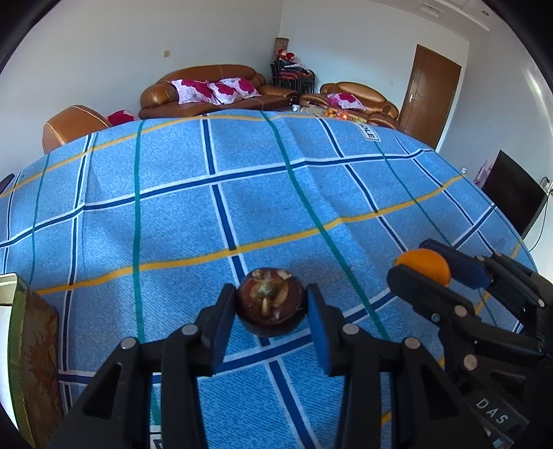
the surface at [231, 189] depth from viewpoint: 8 inches
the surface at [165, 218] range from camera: 7 inches
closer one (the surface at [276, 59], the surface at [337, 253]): The surface at [337, 253]
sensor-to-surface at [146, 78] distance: 62 inches
